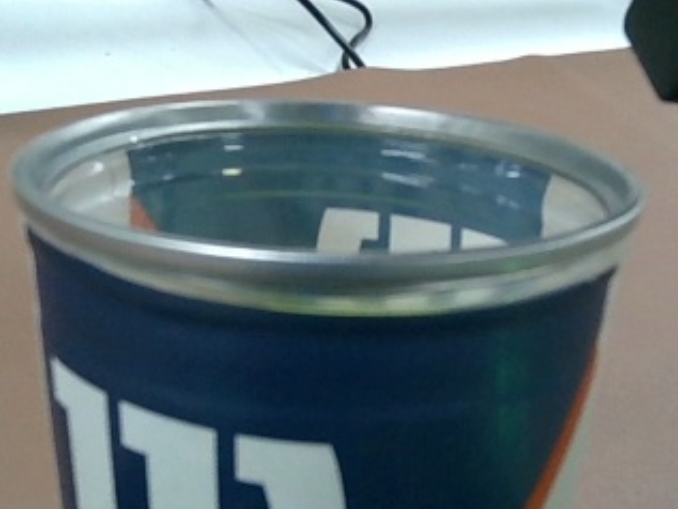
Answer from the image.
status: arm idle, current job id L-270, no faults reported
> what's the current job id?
L-270
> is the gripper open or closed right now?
can't tell, since there's only a dark piece at the top right edge and no clear pair of fingers in view.
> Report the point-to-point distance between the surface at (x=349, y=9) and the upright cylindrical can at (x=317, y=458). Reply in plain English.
That's roughly 0.718 metres.
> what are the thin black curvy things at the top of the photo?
they look like black cables.
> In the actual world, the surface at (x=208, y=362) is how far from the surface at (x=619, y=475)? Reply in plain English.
Just about 0.311 metres.
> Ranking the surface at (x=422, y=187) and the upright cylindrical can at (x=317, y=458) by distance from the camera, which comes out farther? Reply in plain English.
The surface at (x=422, y=187) is the farther one.
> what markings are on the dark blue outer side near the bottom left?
there are big white blocky shapes that look like parts of letters.
